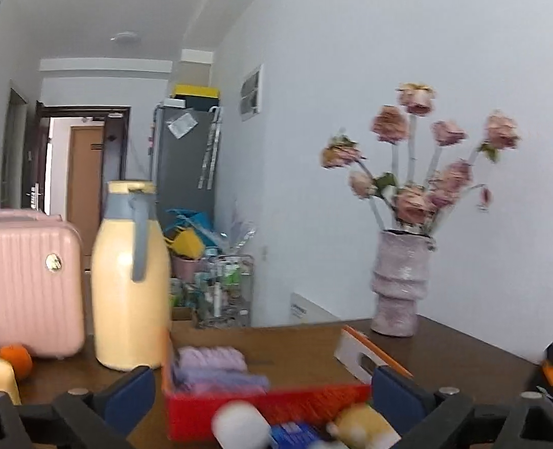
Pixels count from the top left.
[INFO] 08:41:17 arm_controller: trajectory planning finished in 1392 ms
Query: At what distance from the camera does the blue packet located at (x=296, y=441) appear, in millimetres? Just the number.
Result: 382
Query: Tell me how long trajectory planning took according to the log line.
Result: Trajectory planning took 1392 ms.
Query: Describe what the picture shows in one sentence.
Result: A brown table in a white-walled room holds a vase of drooping pink flowers, a cream-coloured jug, a pink case and an open box with assorted items around it, with a doorway and a grey fridge-like cabinet in the background.
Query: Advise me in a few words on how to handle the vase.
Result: Grip its body gently, keep upright.
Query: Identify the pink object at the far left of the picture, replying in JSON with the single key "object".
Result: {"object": "suitcase"}
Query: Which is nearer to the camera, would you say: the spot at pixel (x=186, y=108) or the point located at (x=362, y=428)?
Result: point located at (x=362, y=428)
